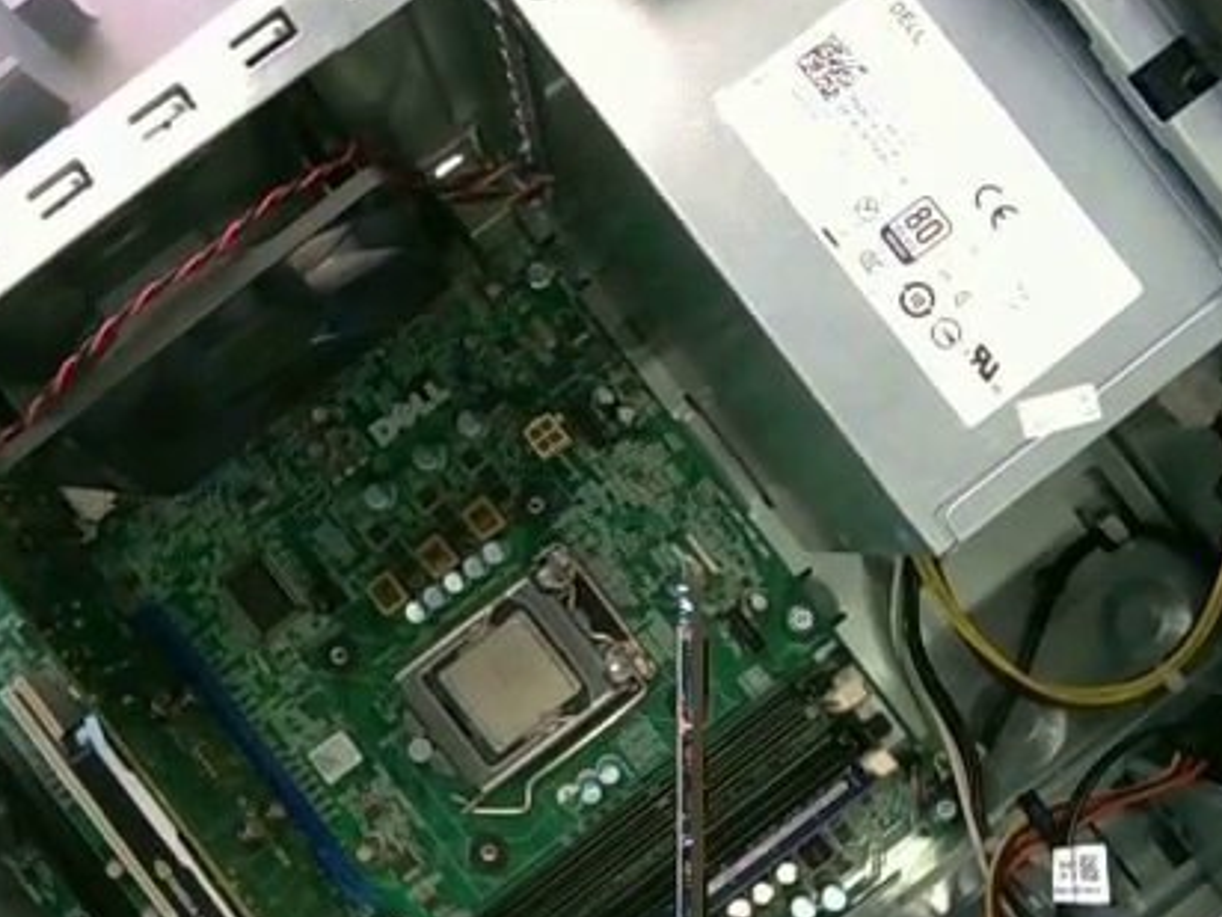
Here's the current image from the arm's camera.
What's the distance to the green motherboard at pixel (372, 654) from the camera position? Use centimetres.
35.6cm
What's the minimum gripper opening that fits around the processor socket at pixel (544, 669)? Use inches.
2.6in
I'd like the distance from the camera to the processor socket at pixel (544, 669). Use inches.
13.9in
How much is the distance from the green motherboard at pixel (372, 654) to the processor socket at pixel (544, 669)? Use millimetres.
53mm
